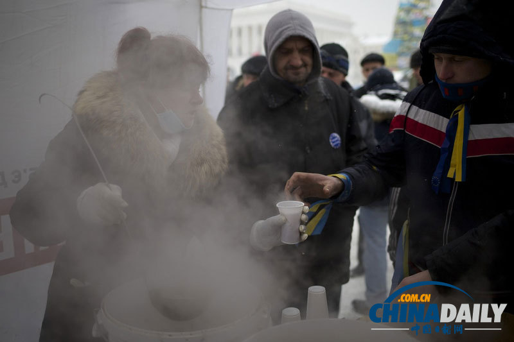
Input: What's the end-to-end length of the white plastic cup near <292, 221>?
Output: 0.4 ft end to end.
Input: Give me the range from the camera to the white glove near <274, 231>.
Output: That's 4.3 ft.
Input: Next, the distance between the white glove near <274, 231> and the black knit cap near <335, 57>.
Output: Straight line: 5.6 ft.
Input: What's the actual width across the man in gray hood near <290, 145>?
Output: The man in gray hood near <290, 145>: about 1.7 ft.
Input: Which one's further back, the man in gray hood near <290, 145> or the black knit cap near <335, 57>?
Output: The black knit cap is farther.
